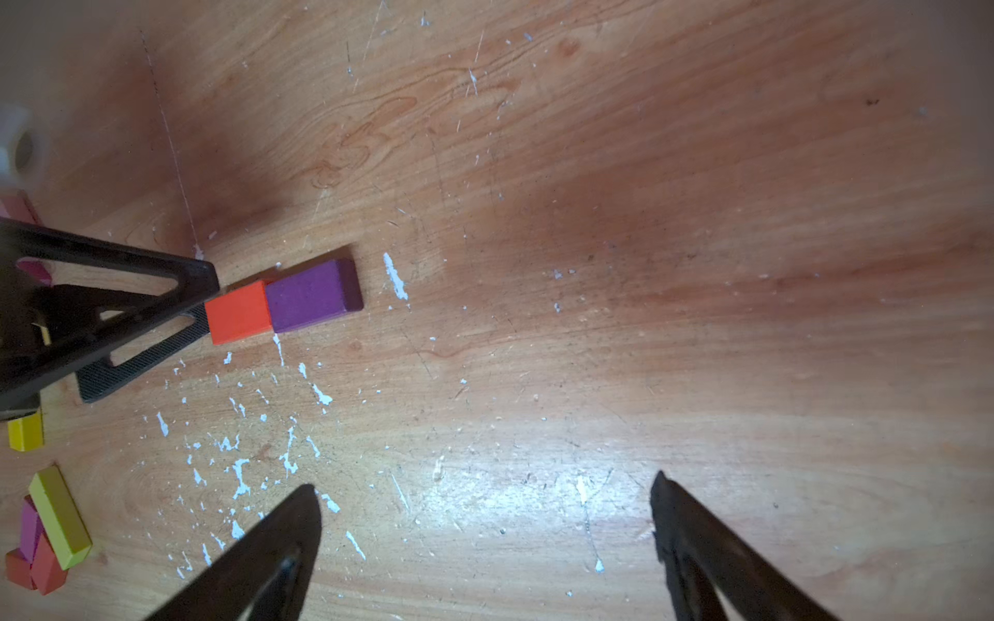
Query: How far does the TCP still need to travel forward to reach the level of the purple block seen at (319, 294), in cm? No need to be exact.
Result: 12
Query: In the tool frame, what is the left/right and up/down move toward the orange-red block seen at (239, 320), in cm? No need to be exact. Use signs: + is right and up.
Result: -16, -2
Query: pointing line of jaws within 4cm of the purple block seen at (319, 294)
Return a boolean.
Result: false
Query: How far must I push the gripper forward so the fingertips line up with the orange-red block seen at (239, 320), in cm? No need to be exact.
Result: 13
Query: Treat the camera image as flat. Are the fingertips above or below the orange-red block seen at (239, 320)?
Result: below
